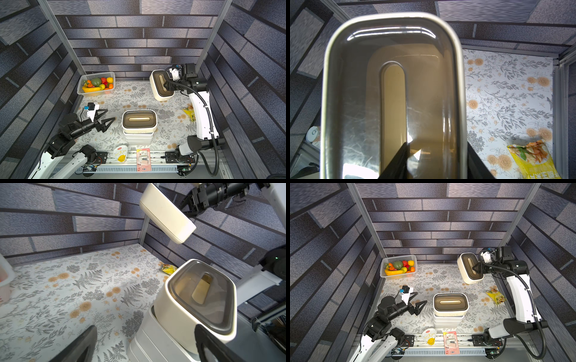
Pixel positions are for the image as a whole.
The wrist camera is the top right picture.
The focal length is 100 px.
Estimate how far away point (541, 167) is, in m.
0.30
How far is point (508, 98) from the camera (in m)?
0.42
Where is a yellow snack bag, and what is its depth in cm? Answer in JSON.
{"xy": [531, 159], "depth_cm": 31.2}
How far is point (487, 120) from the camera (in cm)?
41.6
